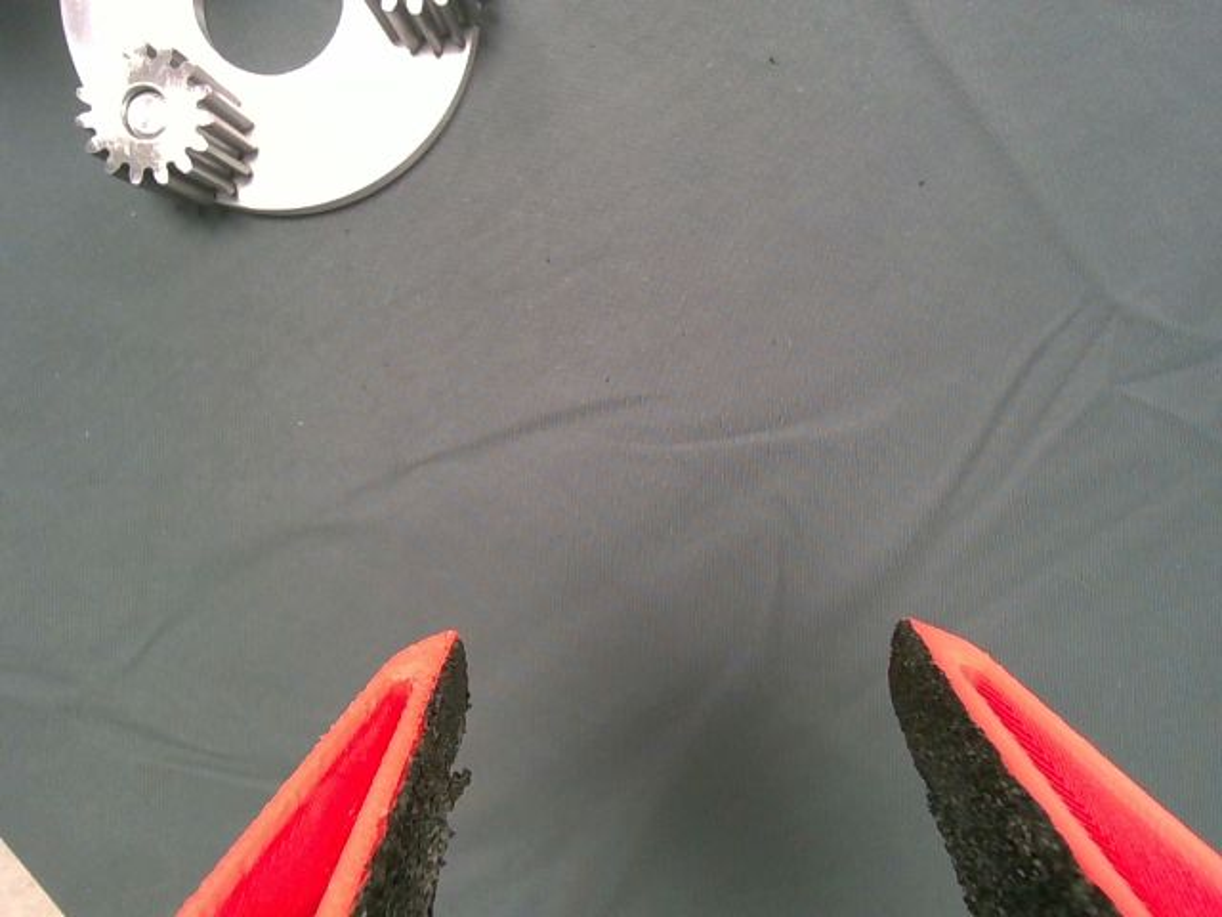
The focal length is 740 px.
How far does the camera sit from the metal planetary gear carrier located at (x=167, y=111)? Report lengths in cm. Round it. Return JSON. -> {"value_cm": 22}
